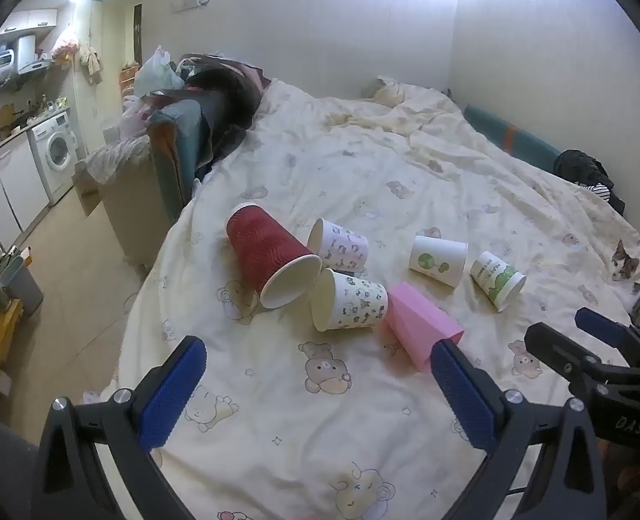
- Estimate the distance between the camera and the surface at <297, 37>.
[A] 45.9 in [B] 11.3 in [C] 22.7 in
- [A] 45.9 in
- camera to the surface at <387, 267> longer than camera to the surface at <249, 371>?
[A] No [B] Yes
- [B] Yes
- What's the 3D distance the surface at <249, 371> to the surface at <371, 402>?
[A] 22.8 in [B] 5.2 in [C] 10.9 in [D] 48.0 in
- [B] 5.2 in
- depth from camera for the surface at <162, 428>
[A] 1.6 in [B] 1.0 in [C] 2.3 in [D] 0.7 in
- [C] 2.3 in
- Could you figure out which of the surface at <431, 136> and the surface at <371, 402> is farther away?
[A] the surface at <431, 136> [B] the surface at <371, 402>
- [A] the surface at <431, 136>
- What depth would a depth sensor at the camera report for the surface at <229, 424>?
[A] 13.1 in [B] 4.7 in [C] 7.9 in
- [C] 7.9 in
